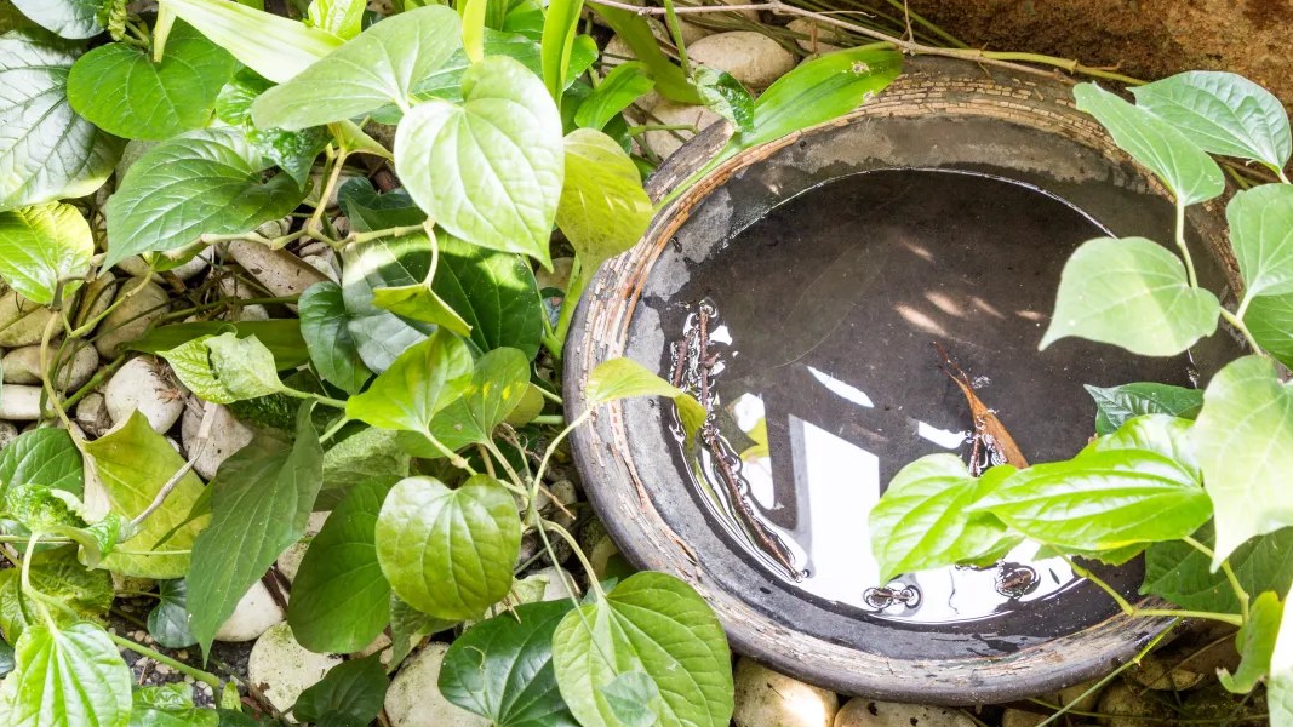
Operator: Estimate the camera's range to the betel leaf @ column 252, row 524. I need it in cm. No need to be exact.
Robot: 81 cm
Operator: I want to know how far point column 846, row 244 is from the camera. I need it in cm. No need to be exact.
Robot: 99 cm
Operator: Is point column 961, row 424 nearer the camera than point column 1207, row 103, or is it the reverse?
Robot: point column 1207, row 103
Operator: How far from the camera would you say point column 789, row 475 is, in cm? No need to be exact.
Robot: 94 cm
